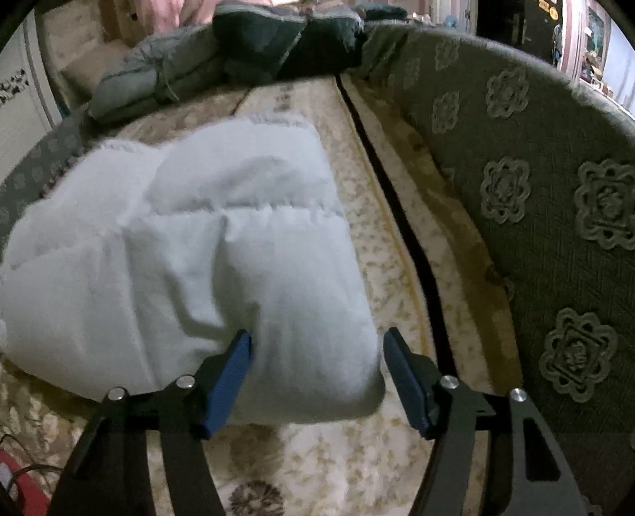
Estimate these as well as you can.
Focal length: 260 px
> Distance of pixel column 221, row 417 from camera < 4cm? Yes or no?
no
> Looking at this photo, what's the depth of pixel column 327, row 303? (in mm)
117mm
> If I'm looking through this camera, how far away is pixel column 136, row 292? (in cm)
12.0cm
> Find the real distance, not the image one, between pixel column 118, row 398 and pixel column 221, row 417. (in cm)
3.7cm
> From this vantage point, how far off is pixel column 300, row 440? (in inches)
6.4in
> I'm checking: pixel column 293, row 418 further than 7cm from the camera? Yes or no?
yes
